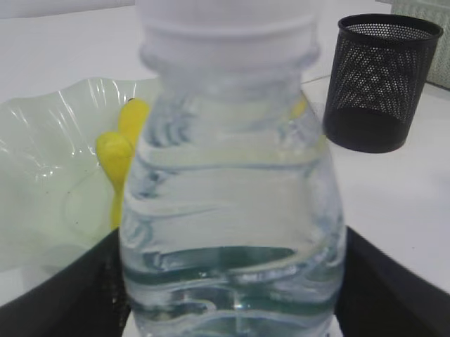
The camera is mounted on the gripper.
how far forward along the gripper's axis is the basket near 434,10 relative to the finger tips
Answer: 337 millimeters
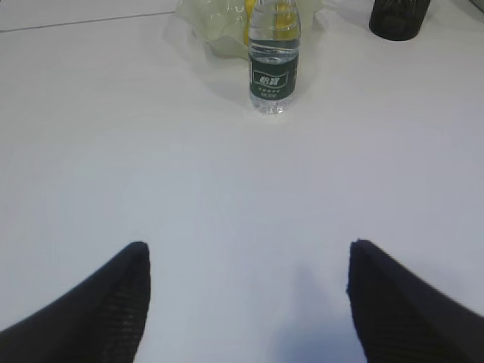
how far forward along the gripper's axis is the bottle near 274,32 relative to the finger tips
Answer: 329 millimeters
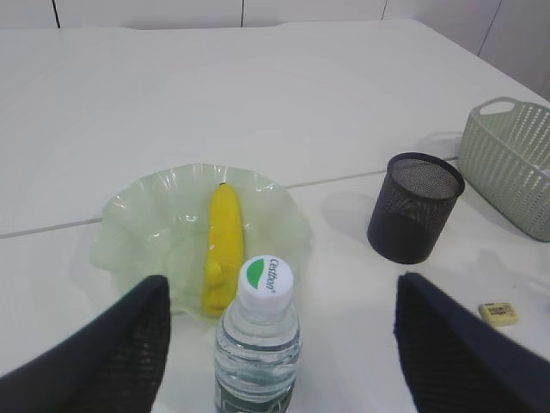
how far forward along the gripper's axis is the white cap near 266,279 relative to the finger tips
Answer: 105 millimeters
